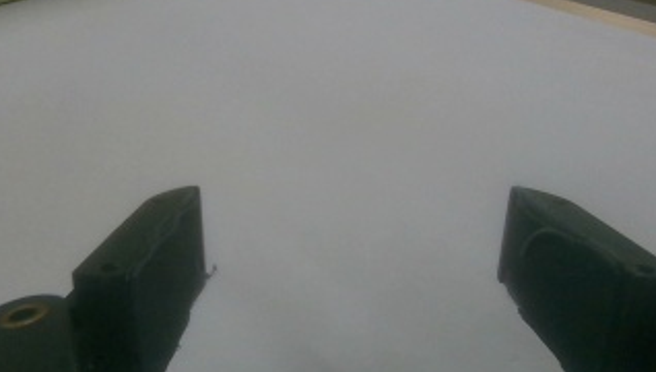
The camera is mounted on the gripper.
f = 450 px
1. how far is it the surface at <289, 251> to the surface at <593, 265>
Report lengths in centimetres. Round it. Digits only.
13
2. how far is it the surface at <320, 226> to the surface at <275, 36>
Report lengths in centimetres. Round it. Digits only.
19
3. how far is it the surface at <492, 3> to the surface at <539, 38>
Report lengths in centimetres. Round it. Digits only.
7
